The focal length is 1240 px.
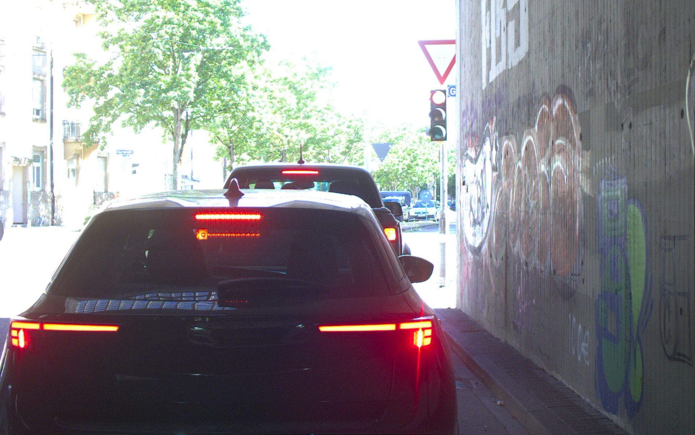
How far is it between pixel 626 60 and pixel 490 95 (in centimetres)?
612

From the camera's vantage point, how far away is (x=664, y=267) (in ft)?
22.3

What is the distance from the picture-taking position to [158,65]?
53822mm

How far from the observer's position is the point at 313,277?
4550 mm

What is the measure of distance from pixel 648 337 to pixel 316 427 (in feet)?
10.9

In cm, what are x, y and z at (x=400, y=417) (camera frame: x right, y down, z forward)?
(19, 72, 438)

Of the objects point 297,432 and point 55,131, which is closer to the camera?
point 297,432

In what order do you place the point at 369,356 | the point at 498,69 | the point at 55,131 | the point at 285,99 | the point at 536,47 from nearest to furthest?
1. the point at 369,356
2. the point at 536,47
3. the point at 498,69
4. the point at 55,131
5. the point at 285,99

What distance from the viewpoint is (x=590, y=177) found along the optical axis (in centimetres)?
864

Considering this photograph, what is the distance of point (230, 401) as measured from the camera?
4245 mm

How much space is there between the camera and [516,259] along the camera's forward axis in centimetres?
1196

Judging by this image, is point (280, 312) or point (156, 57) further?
point (156, 57)

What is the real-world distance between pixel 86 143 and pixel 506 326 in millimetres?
51610

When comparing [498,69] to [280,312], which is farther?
[498,69]

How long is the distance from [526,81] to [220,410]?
7.50 m

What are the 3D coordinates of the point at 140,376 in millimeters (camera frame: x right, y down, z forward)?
(-734, 582, 4442)

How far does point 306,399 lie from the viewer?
168 inches

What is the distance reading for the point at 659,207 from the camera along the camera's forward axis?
692 centimetres

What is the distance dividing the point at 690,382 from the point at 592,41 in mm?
3045

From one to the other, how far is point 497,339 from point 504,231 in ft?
3.61

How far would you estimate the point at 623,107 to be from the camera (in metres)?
7.63

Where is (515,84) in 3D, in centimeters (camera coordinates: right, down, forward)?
(164, -123, 1197)

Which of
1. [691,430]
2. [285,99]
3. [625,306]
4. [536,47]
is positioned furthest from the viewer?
[285,99]
